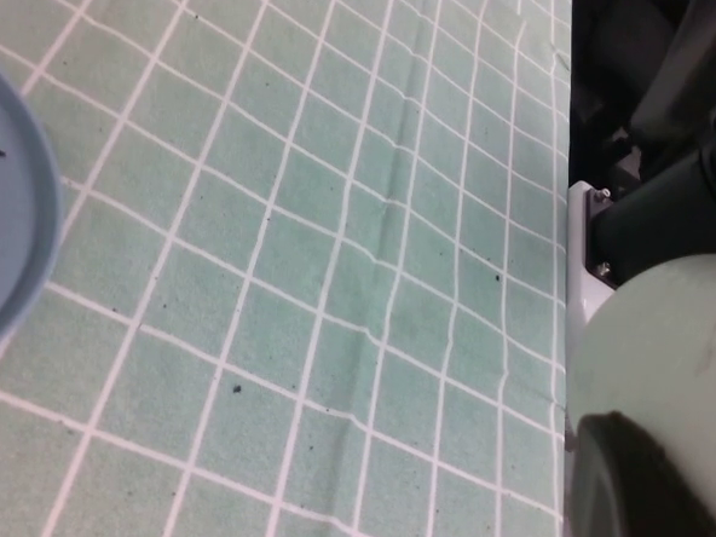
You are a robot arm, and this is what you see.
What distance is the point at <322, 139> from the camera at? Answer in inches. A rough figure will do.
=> 16 in
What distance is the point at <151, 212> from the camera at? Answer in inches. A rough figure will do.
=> 12 in
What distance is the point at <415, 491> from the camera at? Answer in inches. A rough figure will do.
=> 13 in
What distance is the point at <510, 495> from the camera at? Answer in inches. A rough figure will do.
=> 14 in
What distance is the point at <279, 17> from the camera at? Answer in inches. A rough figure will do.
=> 17 in
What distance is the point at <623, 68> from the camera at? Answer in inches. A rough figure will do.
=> 60 in
